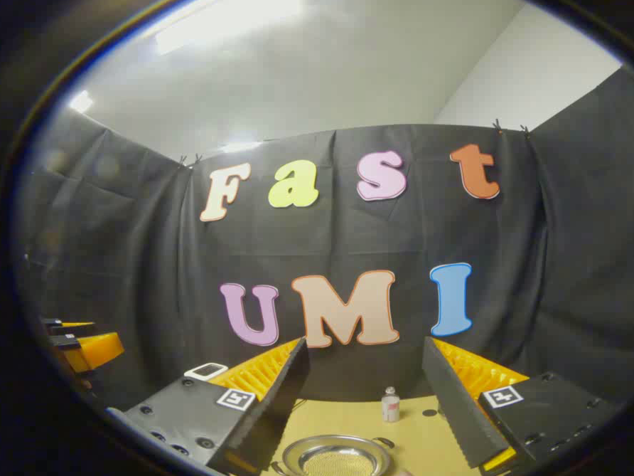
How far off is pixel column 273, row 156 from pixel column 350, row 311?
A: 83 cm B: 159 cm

A

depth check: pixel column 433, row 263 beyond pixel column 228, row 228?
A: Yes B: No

B

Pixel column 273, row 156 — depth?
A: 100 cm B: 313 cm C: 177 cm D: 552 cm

A

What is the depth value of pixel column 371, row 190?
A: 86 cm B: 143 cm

A

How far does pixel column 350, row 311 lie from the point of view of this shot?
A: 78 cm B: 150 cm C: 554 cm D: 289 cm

A

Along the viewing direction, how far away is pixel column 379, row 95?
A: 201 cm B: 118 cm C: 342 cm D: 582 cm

A

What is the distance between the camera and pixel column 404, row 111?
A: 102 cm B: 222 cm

B

